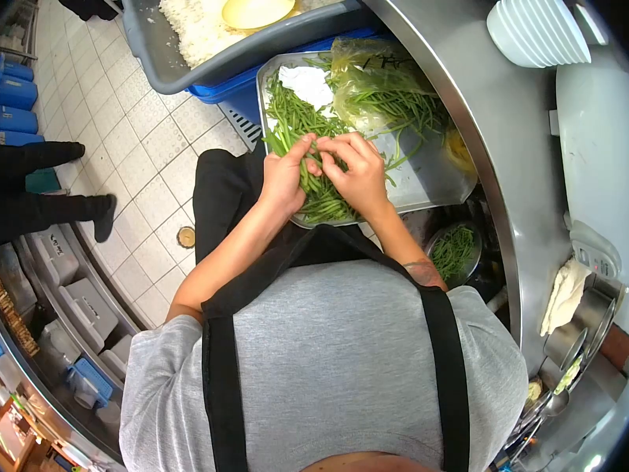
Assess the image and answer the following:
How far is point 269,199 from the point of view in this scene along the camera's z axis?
0.996 feet

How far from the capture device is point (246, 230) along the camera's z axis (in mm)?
307

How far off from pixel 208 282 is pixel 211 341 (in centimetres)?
14.7

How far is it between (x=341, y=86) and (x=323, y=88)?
4.3 centimetres

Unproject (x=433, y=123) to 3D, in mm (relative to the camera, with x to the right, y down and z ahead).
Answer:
(262, -247, 444)

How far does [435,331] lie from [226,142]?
1054 mm

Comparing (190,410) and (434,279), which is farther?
(434,279)

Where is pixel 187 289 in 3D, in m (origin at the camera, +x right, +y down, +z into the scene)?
(-0.180, 0.075, 0.306)

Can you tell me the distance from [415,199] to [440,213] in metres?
0.674

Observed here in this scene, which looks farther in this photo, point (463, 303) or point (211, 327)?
point (463, 303)

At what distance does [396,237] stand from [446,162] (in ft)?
0.887

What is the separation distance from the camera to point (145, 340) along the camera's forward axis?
0.220m

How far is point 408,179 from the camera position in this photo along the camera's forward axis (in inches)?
18.61

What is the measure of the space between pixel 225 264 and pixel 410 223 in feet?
3.404

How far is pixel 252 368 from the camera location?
0.167 metres

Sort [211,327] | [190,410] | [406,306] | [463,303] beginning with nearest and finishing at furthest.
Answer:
1. [190,410]
2. [211,327]
3. [406,306]
4. [463,303]

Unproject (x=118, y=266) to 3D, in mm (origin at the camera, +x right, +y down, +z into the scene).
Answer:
(-1067, 157, 1000)

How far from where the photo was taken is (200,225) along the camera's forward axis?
50.4cm

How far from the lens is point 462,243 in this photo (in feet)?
3.038

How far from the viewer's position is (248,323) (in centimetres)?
19.7

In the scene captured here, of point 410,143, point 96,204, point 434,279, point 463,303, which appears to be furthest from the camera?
point 96,204

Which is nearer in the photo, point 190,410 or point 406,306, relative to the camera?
point 190,410

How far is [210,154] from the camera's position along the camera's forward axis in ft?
1.768
